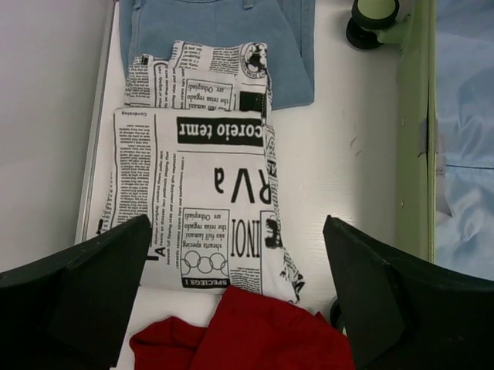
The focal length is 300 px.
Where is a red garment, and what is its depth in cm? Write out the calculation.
Location: (256, 331)
Endpoints: (146, 328), (333, 328)
Apparent size = 333 - 146 = 187 px
Physical size ≈ 22.3 cm
Depth = focal length × physical size / apparent size = 300 × 22.3 / 187 = 35.8 cm
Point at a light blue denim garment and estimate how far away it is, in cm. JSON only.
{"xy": [282, 23], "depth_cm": 39.5}
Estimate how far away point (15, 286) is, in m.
0.066
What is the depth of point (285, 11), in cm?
41.5
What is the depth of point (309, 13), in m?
0.419
